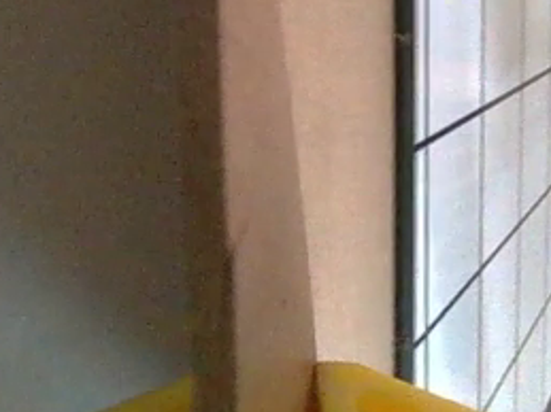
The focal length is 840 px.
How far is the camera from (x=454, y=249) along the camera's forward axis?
47.4 cm

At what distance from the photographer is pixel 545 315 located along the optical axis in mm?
725

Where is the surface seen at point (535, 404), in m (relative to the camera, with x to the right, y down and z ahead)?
(0.214, 0.162, 0.718)

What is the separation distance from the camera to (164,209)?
0.23 metres

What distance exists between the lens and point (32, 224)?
18.8 cm

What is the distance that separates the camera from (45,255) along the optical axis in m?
0.19

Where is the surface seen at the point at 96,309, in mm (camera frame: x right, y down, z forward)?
(-44, 25, 212)

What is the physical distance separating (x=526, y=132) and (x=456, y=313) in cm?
17.9

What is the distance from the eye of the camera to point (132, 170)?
0.22 m

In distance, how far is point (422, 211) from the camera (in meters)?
0.42

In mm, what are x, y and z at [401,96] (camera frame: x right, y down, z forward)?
(57, -50, 380)

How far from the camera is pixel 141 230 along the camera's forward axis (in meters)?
0.22

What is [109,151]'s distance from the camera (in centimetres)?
20.7
